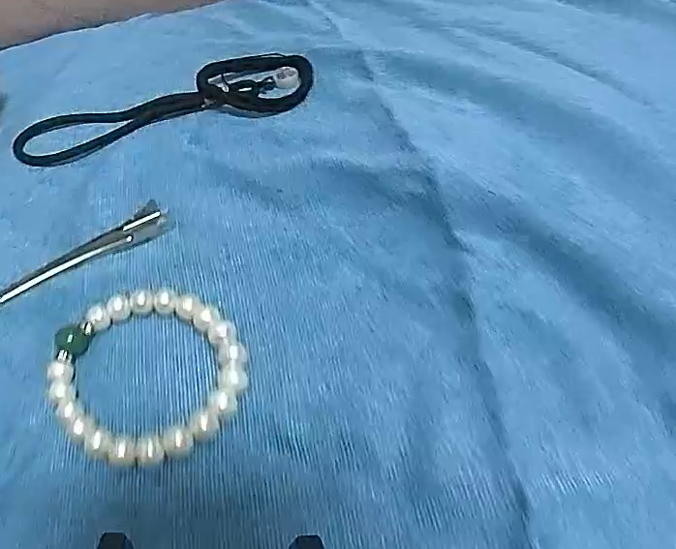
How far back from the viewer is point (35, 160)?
0.859 feet

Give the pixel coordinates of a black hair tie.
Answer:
(165,107)

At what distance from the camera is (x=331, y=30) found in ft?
1.071

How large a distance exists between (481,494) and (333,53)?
0.231 meters

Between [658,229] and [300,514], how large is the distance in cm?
16.0

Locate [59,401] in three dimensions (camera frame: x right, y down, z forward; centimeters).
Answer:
(-9.1, 4.0, 17.6)

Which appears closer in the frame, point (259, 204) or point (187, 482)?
point (187, 482)

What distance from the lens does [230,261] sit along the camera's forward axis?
0.699 feet

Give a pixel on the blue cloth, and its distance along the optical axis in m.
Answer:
[557,346], 0.171 m

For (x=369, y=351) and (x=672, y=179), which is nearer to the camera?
(x=369, y=351)

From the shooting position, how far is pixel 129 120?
0.939 feet

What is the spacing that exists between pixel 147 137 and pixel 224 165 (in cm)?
5.0

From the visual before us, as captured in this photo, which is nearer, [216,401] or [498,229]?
[216,401]

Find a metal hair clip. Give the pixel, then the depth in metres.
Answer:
(81, 256), 0.218 metres

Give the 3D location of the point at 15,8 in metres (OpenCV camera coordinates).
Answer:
(-0.251, -0.241, 0.416)

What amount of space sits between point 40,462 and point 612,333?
18.4 cm

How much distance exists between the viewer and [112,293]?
20.7 cm

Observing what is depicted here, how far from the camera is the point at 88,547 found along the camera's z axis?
145 millimetres

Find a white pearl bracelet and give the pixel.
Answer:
(146, 379)

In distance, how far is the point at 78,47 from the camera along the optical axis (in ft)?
1.223

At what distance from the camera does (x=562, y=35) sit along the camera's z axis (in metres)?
0.308
